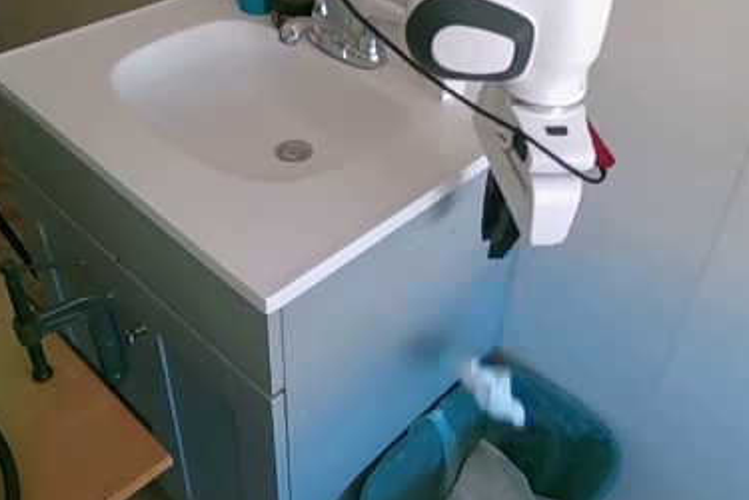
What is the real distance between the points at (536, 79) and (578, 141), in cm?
6.7
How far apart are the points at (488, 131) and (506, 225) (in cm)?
10.0
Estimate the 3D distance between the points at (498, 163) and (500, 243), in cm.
9.2
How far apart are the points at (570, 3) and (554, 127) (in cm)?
11.6
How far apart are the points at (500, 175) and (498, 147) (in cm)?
2.9
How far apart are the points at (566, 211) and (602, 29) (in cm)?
16.4
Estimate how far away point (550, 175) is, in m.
0.699
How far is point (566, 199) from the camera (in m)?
0.702
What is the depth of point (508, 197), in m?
0.768
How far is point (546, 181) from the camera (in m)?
0.696
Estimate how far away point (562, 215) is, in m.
0.709
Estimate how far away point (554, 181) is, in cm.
69.7
